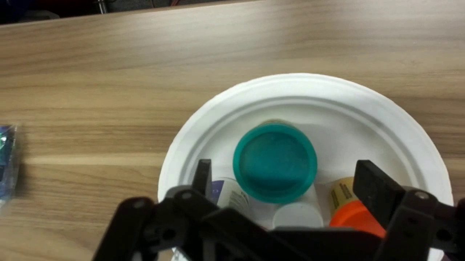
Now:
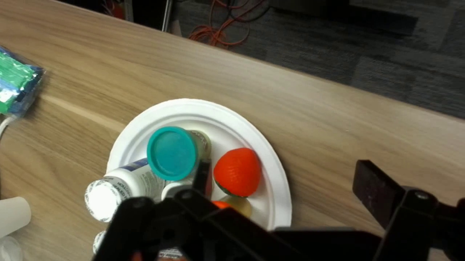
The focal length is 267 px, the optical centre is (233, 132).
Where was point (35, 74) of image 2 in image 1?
[4, 137]
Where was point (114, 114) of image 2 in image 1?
[137, 144]
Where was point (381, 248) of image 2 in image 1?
on the gripper
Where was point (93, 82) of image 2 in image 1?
[89, 116]
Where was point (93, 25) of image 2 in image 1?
[54, 39]
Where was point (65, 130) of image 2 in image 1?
[78, 190]
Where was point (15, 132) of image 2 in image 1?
[12, 219]
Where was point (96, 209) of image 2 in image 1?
out of view
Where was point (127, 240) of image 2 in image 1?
on the gripper
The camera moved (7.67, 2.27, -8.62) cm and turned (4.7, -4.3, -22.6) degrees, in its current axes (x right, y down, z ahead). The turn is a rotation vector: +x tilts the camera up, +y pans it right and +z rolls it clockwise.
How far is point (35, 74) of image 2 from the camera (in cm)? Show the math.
Same point in image 1: (4, 137)
Lens distortion: small
Corrected for the turn = (4, 137) rotated by (-4.7, 4.3, 22.6) degrees = (48, 78)
Shift in x = 48 − 35 = 13 px
Pixels from centre = 48 − 233 = -185 px
Depth = (focal length × move right − pixels from centre × move ahead) ÷ shift = (267 × 7.67 − (-185) × (-8.62)) ÷ 13 = (2047.89 − 1594.7) ÷ 13 = 453.19 ÷ 13 = 34.9 cm
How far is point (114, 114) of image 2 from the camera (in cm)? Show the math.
Same point in image 1: (137, 144)
Lens distortion: small
Corrected for the turn = (137, 144) rotated by (-4.7, 4.3, 22.6) degrees = (157, 132)
Shift in x = 157 − 114 = 43 px
Pixels from centre = 157 − 233 = -76 px
Depth = (focal length × move right − pixels from centre × move ahead) ÷ shift = (267 × 7.67 − (-76) × (-8.62)) ÷ 43 = (2047.89 − 655.12) ÷ 43 = 1392.77 ÷ 43 = 32.4 cm
